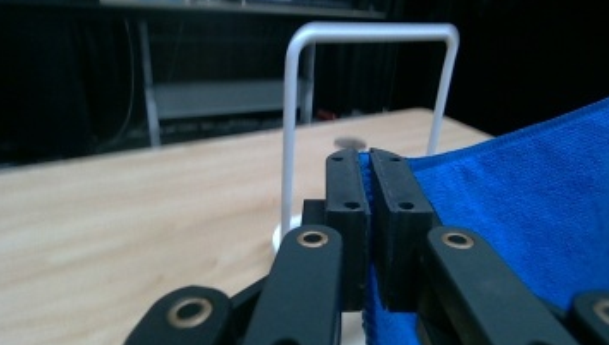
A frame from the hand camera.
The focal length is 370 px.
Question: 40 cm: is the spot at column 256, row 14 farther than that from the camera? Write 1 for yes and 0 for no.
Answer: 1

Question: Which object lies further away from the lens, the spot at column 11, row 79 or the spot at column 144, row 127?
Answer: the spot at column 144, row 127

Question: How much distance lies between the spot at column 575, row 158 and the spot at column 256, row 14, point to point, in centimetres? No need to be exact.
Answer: 104 cm

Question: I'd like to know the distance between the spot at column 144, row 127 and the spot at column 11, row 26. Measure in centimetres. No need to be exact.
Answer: 71 cm

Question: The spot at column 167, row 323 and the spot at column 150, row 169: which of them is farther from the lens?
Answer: the spot at column 150, row 169

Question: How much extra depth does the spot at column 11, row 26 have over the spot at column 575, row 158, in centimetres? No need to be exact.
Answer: 115 cm

